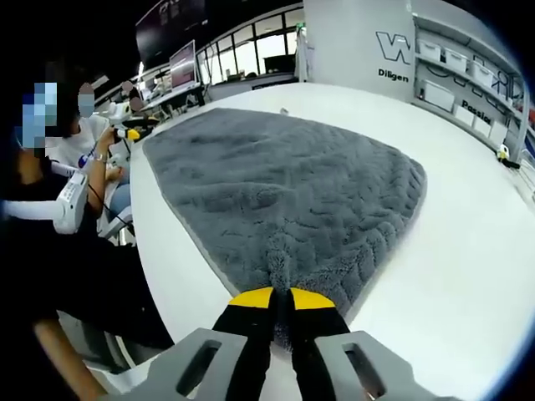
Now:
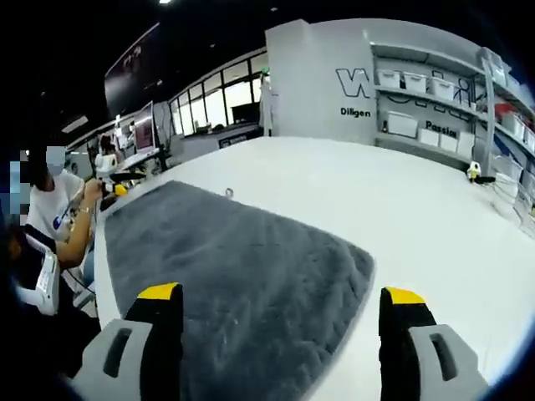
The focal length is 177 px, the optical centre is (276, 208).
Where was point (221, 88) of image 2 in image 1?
[253, 41]
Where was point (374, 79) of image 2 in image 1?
[415, 48]
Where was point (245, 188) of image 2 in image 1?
[298, 110]
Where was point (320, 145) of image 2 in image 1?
[362, 94]
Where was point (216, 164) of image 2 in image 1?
[262, 97]
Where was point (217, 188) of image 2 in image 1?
[270, 109]
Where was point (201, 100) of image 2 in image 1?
[231, 51]
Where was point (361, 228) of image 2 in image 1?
[410, 149]
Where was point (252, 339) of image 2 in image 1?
[339, 203]
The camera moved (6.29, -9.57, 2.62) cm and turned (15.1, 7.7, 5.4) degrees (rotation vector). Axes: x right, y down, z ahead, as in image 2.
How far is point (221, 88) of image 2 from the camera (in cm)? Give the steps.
Match in image 1: (253, 41)
Lens distortion: too large to triangulate
Depth by eye ≈ 387.9 cm
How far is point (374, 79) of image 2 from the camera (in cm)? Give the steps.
Match in image 1: (415, 48)
Lens distortion: too large to triangulate
Depth by eye ≈ 167.6 cm
